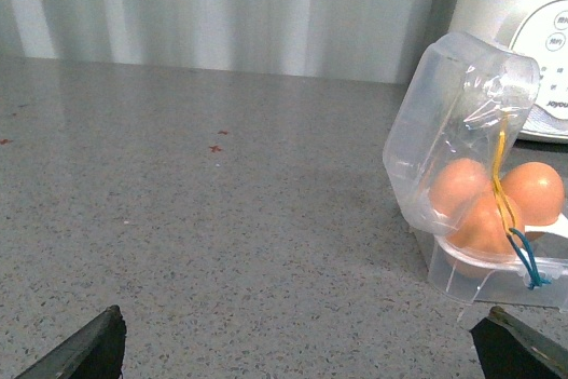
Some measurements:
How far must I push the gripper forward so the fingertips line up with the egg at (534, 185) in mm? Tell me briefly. 174 millimetres.
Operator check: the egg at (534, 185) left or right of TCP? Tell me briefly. Looks like right.
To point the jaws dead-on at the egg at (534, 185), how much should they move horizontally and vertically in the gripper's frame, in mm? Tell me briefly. You'd move 166 millimetres to the right and 41 millimetres down.
